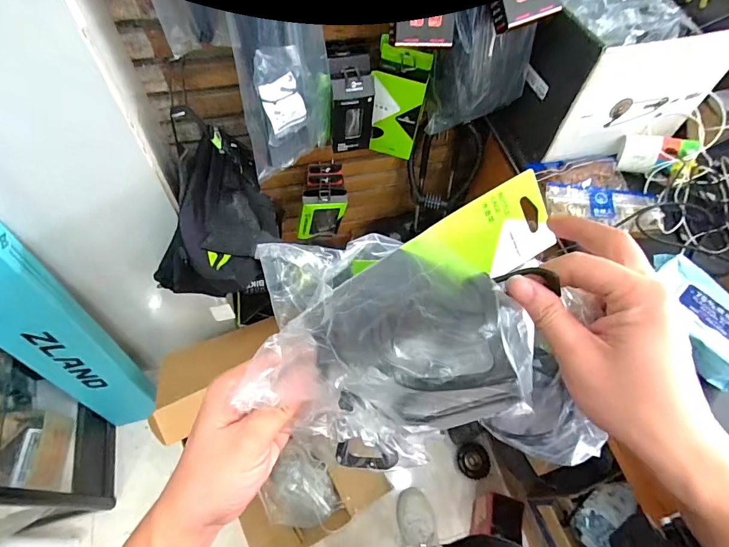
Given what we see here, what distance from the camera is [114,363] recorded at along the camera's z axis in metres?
1.14

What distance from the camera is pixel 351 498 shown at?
1165 mm

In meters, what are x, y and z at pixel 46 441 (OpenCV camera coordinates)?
(-0.814, 0.430, 1.070)

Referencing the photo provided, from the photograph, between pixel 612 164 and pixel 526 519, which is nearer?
pixel 612 164

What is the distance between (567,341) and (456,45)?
1.934 ft

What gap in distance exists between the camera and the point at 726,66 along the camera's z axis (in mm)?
712

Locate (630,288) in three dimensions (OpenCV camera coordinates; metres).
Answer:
(0.143, 0.008, 0.225)

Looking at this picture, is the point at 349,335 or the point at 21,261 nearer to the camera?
the point at 349,335

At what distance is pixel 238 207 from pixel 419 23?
427 millimetres

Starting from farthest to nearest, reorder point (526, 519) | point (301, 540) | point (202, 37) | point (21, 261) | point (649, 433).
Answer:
point (526, 519) > point (301, 540) > point (21, 261) > point (202, 37) > point (649, 433)

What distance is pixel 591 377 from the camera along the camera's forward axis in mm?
229

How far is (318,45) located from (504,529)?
1.24 meters

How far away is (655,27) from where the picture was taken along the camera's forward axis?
69.8cm

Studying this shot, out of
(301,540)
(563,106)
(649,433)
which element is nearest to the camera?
(649,433)

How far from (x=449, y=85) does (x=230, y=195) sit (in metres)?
0.44

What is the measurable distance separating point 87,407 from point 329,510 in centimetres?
75.7

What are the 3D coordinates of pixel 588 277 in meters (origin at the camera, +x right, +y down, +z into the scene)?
(0.129, 0.002, 0.241)

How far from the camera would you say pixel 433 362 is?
21.2cm

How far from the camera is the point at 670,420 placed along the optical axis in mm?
209

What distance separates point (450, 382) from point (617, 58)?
0.67 m

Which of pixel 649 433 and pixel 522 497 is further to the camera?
pixel 522 497

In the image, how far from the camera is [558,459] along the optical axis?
359 mm

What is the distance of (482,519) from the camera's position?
1.18 metres
